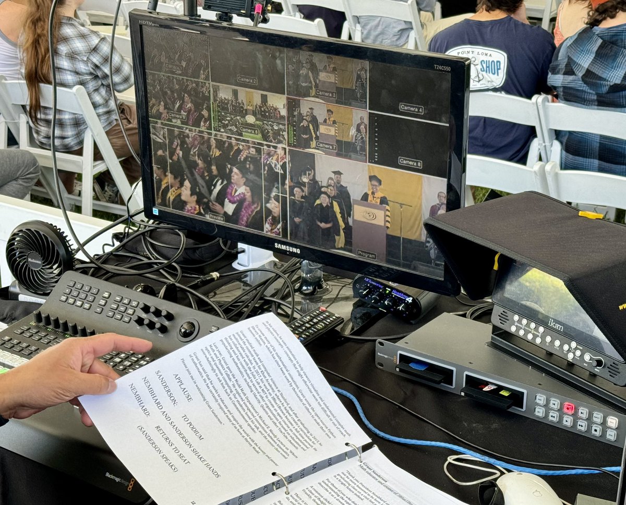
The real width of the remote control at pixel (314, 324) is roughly 0.04 metres.
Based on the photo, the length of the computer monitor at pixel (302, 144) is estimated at 0.52 metres.
